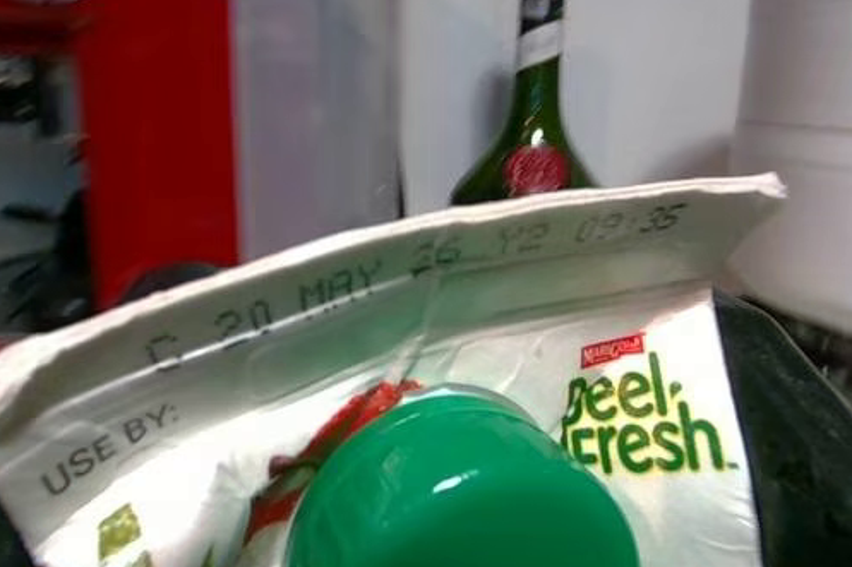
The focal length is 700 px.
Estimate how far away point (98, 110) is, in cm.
29.2
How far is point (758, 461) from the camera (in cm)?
6.3
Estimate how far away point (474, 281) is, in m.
0.066
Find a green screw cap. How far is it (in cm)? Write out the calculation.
Position in the image: (456, 543)
Edges: (295, 514), (623, 514)
Size in pixels = 623 - 295 = 328 px
Physical size ≈ 2.8 cm
Depth = focal length × physical size / size in pixels = 700 × 2.8 / 328 = 6.0 cm
